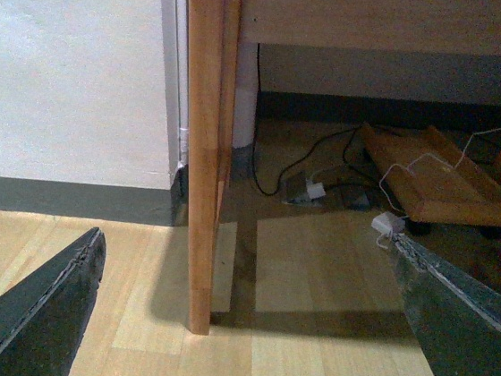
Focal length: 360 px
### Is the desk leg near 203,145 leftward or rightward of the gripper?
left

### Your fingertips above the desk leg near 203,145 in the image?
no

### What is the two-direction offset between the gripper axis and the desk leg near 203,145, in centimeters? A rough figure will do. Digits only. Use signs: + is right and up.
(-2, -12)

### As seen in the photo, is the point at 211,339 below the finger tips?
yes

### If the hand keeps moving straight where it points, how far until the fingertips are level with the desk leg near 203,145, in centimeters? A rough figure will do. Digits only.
31

